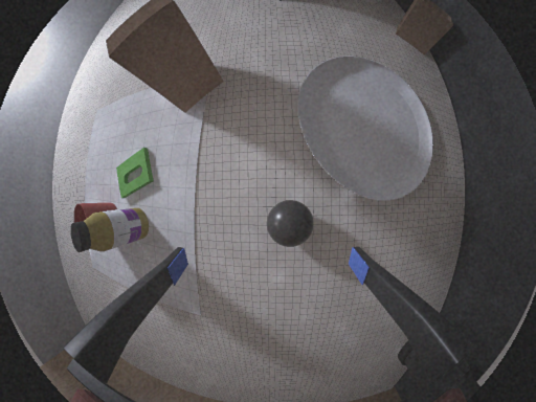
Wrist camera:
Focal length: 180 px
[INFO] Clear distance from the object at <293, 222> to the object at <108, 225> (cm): 15.9 cm
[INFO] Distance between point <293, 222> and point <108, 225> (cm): 18.6 cm
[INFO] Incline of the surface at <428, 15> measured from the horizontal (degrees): 90°
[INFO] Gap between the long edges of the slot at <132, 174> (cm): 1.6 cm
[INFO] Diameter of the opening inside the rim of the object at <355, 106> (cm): 17.8 cm
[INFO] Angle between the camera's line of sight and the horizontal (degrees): 84°
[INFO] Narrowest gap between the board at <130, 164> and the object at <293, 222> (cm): 15.2 cm
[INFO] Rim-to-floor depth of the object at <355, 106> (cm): 1.1 cm
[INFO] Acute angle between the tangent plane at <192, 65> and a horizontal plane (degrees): 90°
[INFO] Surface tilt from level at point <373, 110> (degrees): 0°
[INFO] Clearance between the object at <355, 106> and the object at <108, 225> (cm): 21.4 cm
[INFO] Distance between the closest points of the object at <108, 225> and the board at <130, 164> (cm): 2.1 cm
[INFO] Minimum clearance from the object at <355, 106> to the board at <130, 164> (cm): 18.6 cm
